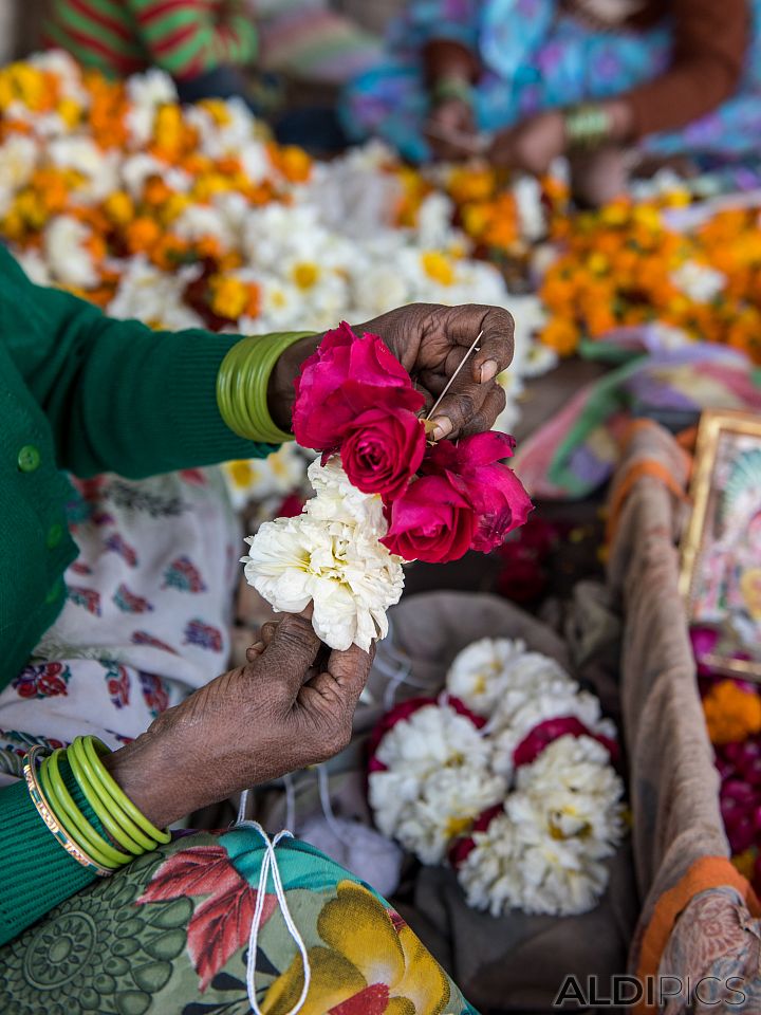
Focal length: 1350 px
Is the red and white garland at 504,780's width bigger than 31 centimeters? no
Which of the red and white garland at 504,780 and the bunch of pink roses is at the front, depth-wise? the bunch of pink roses
